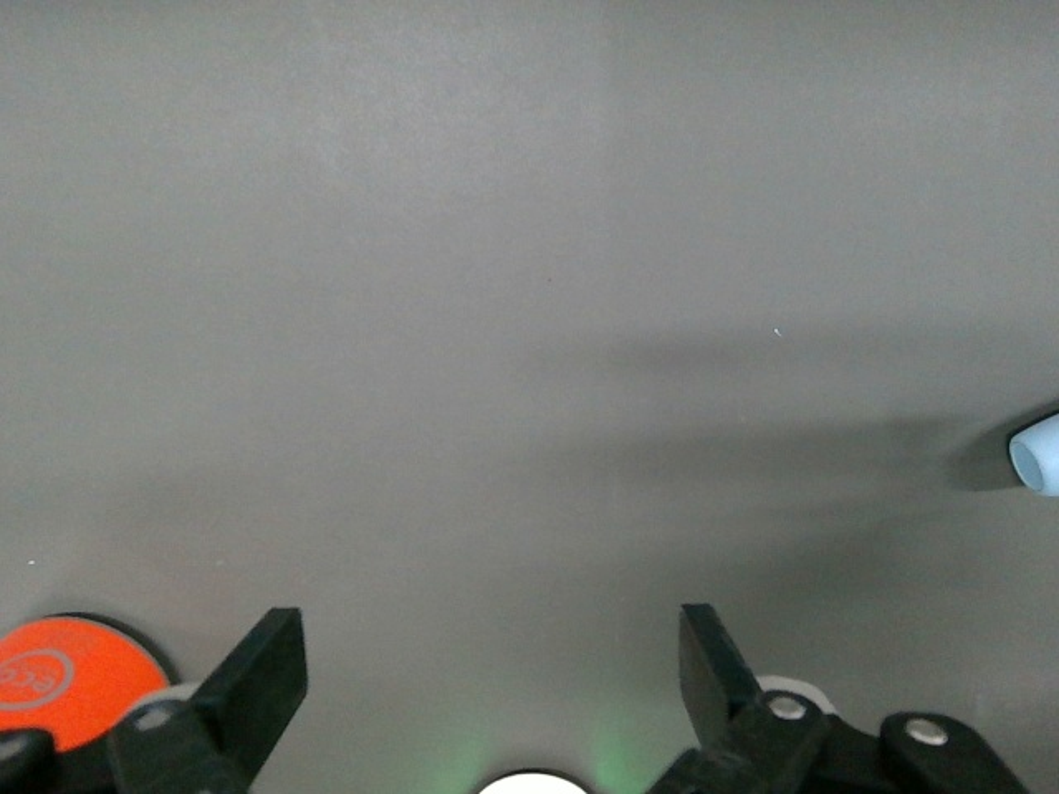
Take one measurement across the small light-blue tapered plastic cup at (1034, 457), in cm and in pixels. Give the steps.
Real span ≈ 5.4 cm
Edge pixels: (1034, 425), (1034, 490)
Span in pixels = 490 - 425 = 65 px
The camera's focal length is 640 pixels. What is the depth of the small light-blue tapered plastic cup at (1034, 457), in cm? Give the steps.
Distance from the camera = focal length × real span / span in pixels = 640 × 5.4 / 65 = 53.2 cm
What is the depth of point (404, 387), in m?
0.550
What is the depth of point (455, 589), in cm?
61.2
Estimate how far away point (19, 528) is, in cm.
60.6
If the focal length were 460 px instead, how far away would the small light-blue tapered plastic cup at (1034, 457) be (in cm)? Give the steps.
Distance from the camera = focal length × real span / span in pixels = 460 × 5.4 / 65 = 38.2 cm
